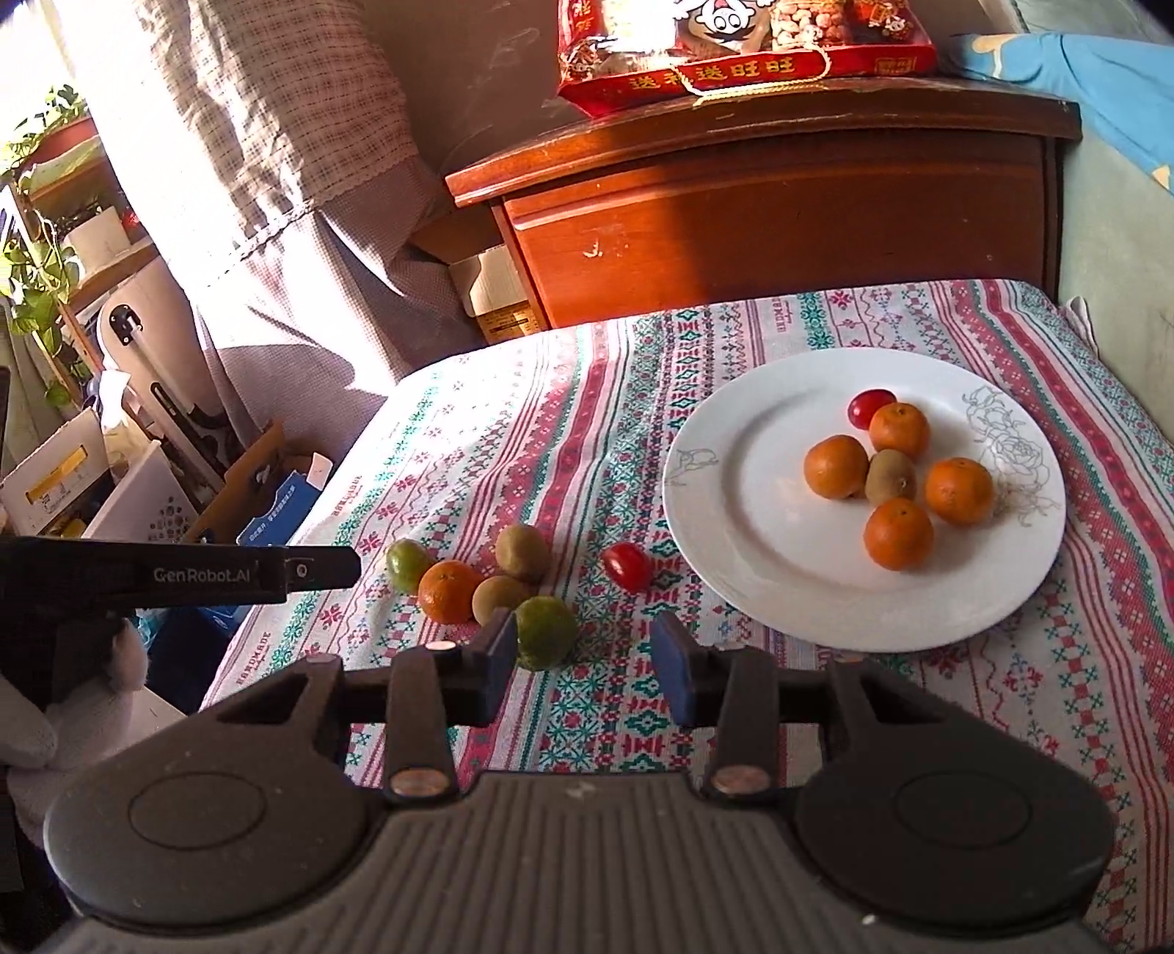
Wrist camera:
[request] Which side of the mandarin @ (450, 591) needs a block so the red cherry tomato @ (628, 567) can't slide sideways into it, left or right, from the camera's view?
[reply] right
[request] If the mandarin @ (450, 591) drifted to the right in the image and the red cherry tomato @ (628, 567) didn't move, would the two get closer horizontally?
[reply] yes
